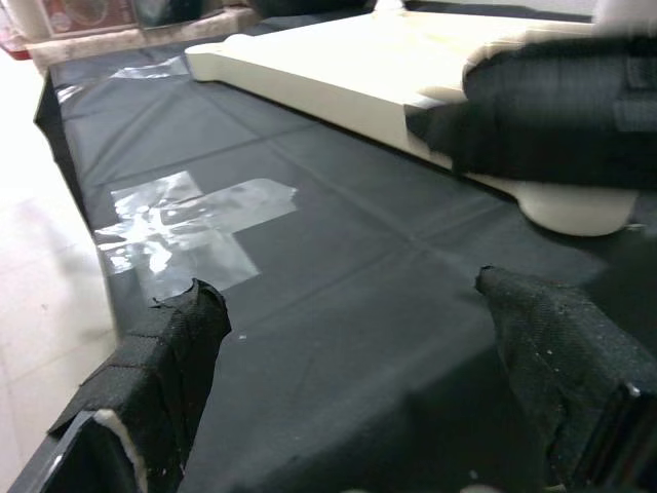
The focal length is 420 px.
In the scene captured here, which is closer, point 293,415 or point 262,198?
point 293,415

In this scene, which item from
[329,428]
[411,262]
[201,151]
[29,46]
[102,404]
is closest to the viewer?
[102,404]

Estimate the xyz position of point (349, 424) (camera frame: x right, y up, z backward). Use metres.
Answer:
(0.005, -0.073, -0.168)

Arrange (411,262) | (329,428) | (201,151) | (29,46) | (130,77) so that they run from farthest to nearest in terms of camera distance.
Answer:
1. (29,46)
2. (130,77)
3. (201,151)
4. (411,262)
5. (329,428)

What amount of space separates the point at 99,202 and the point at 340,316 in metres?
0.24

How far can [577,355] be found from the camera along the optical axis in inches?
2.73

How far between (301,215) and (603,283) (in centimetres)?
18.4

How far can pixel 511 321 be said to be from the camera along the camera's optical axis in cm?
9.1

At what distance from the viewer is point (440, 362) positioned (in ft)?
0.62

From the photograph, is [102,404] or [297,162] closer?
[102,404]

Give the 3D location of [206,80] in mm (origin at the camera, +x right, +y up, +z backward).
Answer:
(-182, 230, -590)

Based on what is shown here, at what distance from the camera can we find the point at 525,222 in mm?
263

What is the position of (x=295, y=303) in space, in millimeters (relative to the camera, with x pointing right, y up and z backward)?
(-22, -32, -224)

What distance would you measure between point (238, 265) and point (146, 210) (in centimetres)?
11.3

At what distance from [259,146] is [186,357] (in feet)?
1.12

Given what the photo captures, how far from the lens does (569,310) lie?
0.246 ft

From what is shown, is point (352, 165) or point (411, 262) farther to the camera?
point (352, 165)

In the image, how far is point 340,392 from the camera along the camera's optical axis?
179 millimetres

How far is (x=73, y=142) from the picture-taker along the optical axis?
1.489ft

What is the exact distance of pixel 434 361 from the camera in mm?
189

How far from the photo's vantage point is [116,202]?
13.01 inches

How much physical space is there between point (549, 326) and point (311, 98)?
14.41 inches

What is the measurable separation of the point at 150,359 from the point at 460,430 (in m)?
0.13
